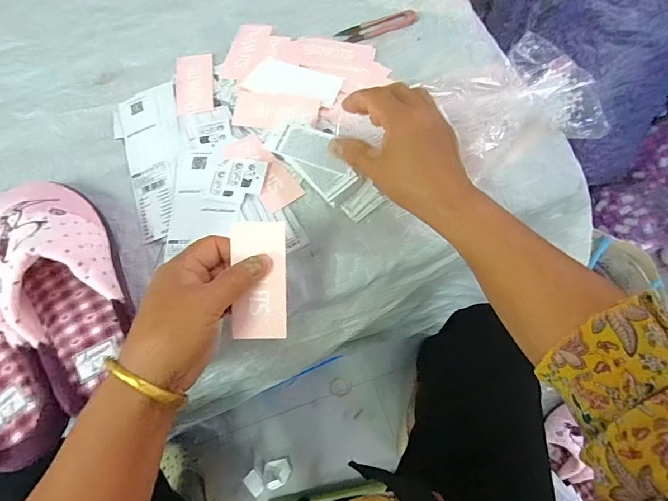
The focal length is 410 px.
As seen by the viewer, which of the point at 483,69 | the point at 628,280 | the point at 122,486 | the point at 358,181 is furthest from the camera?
the point at 628,280

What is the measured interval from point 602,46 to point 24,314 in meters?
0.97

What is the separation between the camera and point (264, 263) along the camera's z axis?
328 millimetres

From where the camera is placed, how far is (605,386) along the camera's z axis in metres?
0.28

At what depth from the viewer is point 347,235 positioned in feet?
1.37

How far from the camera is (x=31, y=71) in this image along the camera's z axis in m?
0.50

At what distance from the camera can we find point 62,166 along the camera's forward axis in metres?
0.45

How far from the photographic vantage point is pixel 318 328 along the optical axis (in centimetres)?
46.2

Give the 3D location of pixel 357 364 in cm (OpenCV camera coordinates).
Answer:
(5.0, 24.1, 87.7)

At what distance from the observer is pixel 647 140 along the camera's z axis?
92.5 centimetres

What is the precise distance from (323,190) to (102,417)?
0.833ft

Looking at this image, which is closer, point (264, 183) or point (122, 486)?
point (122, 486)

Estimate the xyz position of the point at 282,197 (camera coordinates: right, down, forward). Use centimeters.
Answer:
(-5.4, -5.5, 42.8)

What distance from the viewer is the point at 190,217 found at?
41.9 cm

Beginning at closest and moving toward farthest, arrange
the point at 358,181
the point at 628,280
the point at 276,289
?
the point at 276,289 → the point at 358,181 → the point at 628,280

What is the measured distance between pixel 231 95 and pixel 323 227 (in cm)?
19.8

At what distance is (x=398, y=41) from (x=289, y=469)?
2.505 ft

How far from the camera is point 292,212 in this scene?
0.43 m

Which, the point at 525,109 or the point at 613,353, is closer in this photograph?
the point at 613,353

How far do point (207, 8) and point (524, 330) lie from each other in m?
0.53

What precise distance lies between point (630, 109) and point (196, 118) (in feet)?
2.77

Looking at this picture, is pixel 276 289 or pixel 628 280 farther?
pixel 628 280

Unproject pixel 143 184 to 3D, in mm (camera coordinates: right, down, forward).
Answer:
(-204, -71, 441)
